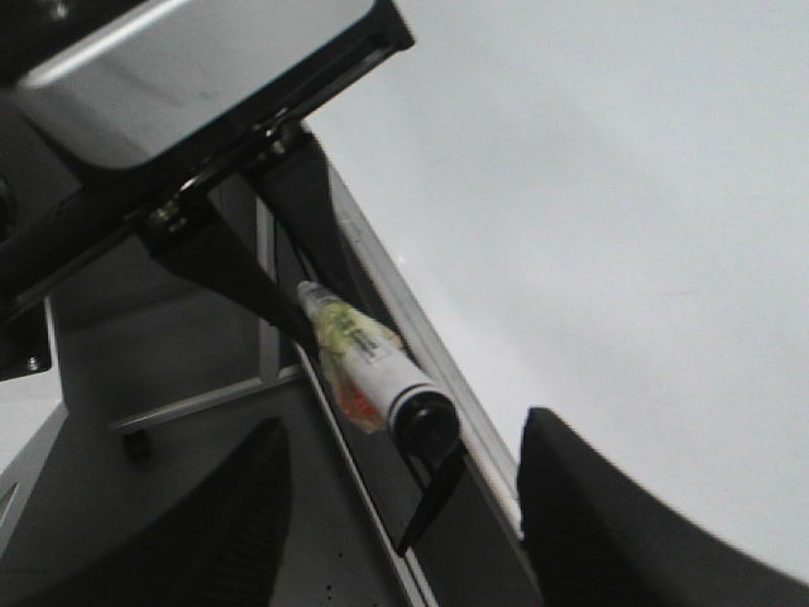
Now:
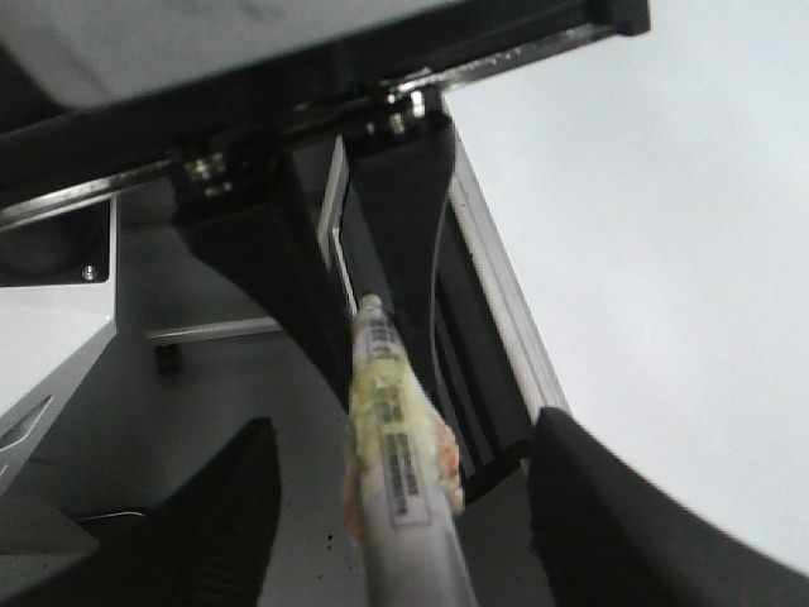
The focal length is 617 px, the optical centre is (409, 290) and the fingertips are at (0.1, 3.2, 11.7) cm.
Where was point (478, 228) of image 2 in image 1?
[374, 257]
